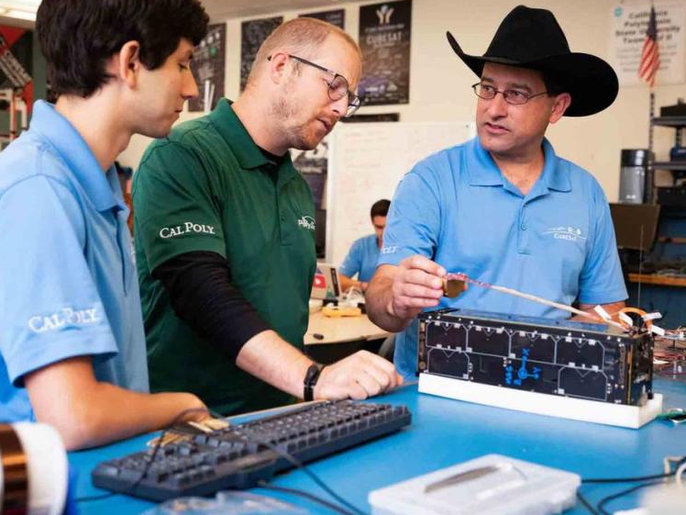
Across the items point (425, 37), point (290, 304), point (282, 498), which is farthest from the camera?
point (425, 37)

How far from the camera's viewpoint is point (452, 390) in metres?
1.74

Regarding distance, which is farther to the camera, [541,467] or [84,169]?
[84,169]

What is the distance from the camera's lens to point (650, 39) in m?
6.95

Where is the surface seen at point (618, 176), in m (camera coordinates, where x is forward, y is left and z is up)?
(7.24, -2.22, 0.65)

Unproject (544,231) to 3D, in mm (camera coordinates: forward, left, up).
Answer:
(2330, -523, 67)

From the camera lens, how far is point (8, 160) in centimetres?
130

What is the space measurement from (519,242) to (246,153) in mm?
733

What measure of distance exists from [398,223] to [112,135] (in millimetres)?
984

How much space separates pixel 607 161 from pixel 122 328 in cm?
643

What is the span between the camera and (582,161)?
7436mm

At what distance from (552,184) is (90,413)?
156 centimetres

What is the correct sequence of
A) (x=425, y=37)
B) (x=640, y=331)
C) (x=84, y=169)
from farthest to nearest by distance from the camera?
(x=425, y=37), (x=640, y=331), (x=84, y=169)

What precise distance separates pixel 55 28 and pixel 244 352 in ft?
2.27

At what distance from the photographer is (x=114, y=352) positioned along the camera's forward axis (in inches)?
49.0

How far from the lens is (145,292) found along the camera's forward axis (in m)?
2.07

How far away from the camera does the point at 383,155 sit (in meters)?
8.25

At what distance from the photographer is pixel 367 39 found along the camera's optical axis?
894 cm

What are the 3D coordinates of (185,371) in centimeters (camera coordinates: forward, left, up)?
(206, 36, -26)

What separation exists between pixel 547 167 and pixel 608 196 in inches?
200

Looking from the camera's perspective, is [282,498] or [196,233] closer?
[282,498]

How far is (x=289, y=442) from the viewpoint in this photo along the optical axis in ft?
4.00

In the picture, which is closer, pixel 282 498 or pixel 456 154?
pixel 282 498
